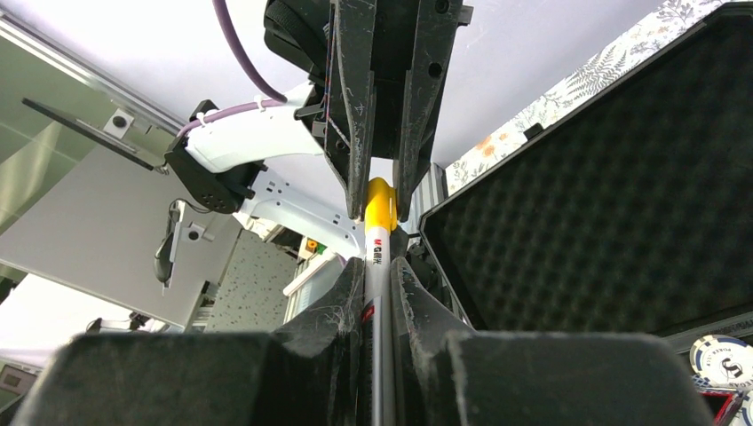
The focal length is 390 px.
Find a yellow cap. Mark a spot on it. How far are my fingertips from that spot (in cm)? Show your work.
Where the fingertips would meet: at (378, 264), depth ≈ 14.9 cm
Yellow cap: at (380, 216), depth ≈ 16.9 cm
Forward = object depth - fingertip depth = 16.9 - 14.9 = 2.0 cm
Right of the fingertips ≈ 0.1 cm
Down from the fingertips ≈ -1.8 cm
Total distance = sqrt(forward^2 + right^2 + down^2) = sqrt(2.0^2 + 0.1^2 + (-1.8)^2) = 2.7 cm
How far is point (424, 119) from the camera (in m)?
0.198
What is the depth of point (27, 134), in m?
2.799
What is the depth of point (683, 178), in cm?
31.6
